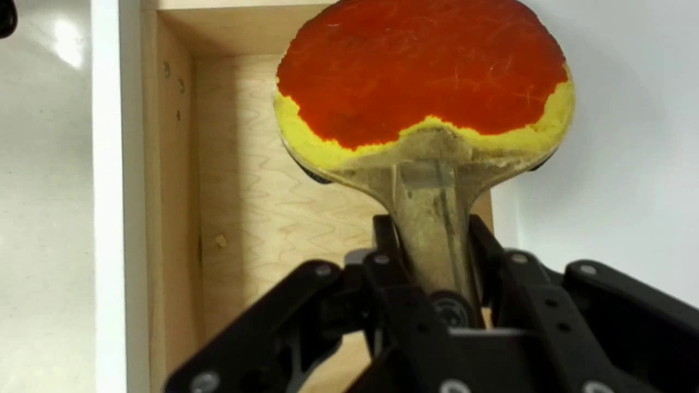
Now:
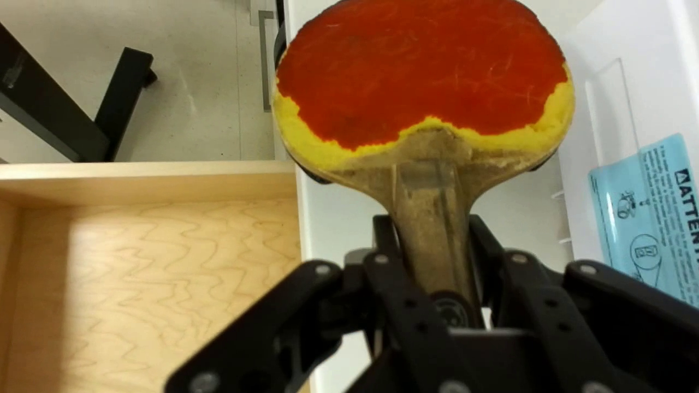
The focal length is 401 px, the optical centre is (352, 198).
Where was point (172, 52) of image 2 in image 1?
out of view
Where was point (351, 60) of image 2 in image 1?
moved
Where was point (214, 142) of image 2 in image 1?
hidden
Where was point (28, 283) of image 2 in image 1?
[206, 124]
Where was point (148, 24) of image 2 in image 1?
out of view
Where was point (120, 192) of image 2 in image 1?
[280, 34]
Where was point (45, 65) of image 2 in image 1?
out of view
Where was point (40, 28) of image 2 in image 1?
out of view
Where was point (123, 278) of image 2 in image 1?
hidden
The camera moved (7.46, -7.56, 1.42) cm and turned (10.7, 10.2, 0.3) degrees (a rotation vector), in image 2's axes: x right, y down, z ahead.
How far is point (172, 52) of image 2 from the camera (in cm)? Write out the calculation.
Match in image 1: out of view, so can't triangulate
Depth by eye ~ 115.1 cm
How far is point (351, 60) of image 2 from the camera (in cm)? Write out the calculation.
Match in image 1: it moved, so can't triangulate
Depth by eye ~ 16.9 cm
